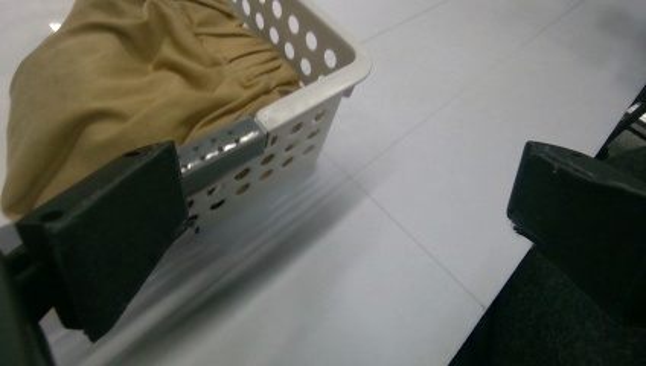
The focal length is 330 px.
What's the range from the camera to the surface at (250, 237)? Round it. about 18 cm
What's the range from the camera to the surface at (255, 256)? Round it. about 18 cm
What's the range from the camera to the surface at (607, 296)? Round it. about 6 cm
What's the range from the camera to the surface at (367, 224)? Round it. about 20 cm
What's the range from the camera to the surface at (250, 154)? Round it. about 12 cm
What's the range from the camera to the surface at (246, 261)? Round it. about 18 cm
